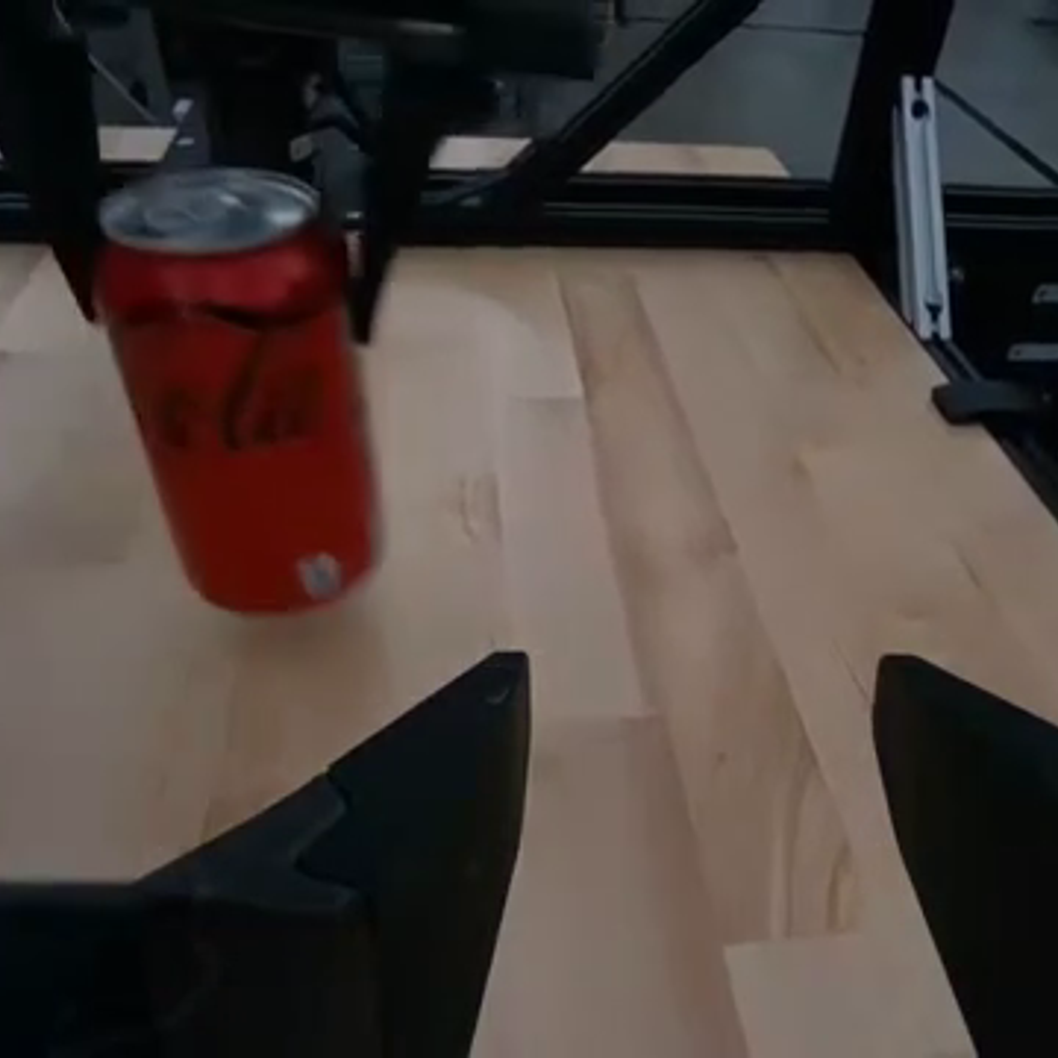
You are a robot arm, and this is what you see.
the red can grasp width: 5.7 centimeters.
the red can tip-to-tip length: 12.4 centimeters.
